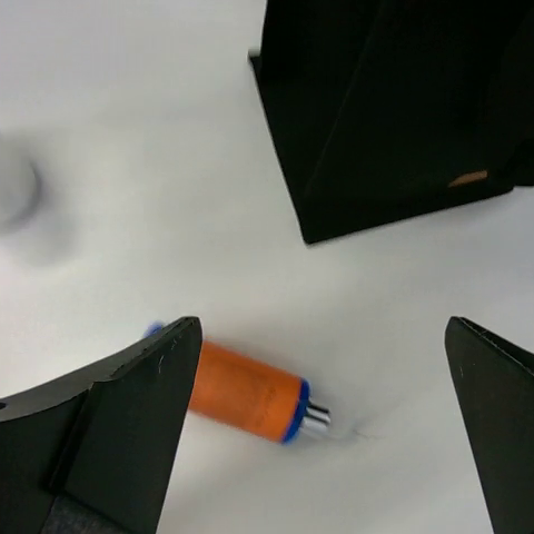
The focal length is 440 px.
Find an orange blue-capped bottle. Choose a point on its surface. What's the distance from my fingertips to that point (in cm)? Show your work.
Where the fingertips would meet: at (320, 328), depth ≈ 14.9 cm
Orange blue-capped bottle: at (245, 394), depth ≈ 32.8 cm
Ahead = object depth - fingertip depth = 32.8 - 14.9 = 17.9 cm
Right of the fingertips ≈ -5.9 cm
Down from the fingertips ≈ 7.3 cm
Distance = sqrt(ahead^2 + right^2 + down^2) = sqrt(17.9^2 + (-5.9)^2 + 7.3^2) = 20.2 cm
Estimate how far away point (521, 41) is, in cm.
21.0
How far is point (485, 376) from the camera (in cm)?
11.3
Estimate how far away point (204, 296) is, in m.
0.385
